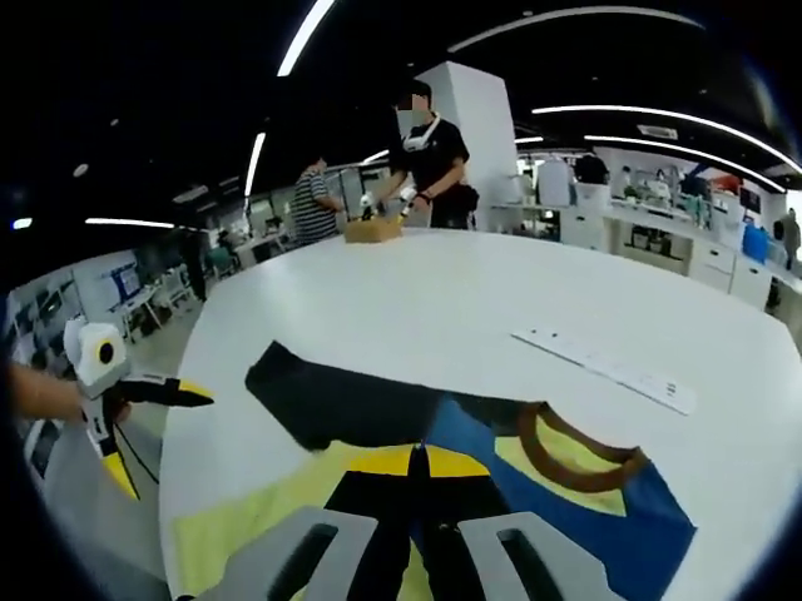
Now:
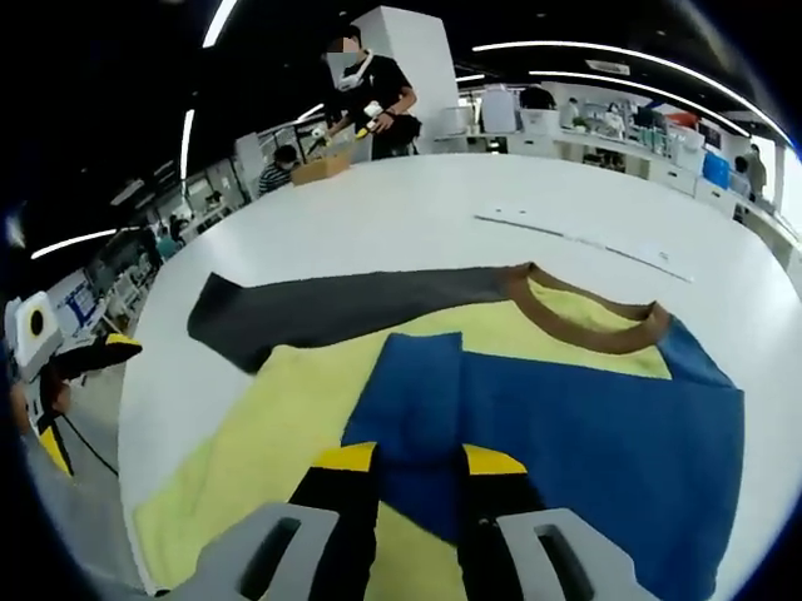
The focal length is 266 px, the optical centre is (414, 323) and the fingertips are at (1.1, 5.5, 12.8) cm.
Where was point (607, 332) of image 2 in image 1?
[585, 473]
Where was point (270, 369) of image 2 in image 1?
[326, 457]
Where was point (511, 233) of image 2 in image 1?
[539, 359]
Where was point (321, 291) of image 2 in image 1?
[368, 388]
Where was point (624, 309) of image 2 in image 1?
[610, 453]
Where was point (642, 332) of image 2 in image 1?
[619, 474]
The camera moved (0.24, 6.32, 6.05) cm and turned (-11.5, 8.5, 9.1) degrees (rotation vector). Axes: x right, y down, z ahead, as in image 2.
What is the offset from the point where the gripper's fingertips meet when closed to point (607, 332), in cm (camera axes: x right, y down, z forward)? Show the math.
Same point in image 1: (585, 473)
Lens distortion: too large to triangulate
Depth ≈ 14.6 cm
Right of the camera ≈ 13.1 cm
Down from the camera ≈ 0.6 cm
Offset = (right, down, depth) − fingertips = (13.1, 0.6, 14.6) − (1.1, 5.5, 12.8) = (12.0, -4.9, 1.8) cm
Between the fingers? no
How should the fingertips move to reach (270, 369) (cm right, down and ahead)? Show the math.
Same point in image 1: (326, 457)
Lens distortion: too large to triangulate
Depth ≈ 16.7 cm
Right of the camera ≈ -10.2 cm
Down from the camera ≈ 3.3 cm
Offset = (right, down, depth) − fingertips = (-10.2, 3.3, 16.7) − (1.1, 5.5, 12.8) = (-11.3, -2.2, 3.9) cm
Between the fingers? no
